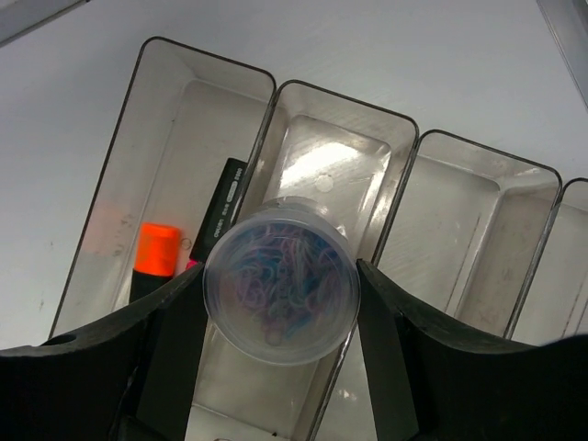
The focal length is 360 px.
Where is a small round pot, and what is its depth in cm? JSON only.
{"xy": [280, 280], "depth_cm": 14.4}
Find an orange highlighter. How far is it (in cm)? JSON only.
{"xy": [156, 253], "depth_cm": 24.1}
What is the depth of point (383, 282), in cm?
11.7
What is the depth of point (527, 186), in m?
0.22
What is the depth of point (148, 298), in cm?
10.5
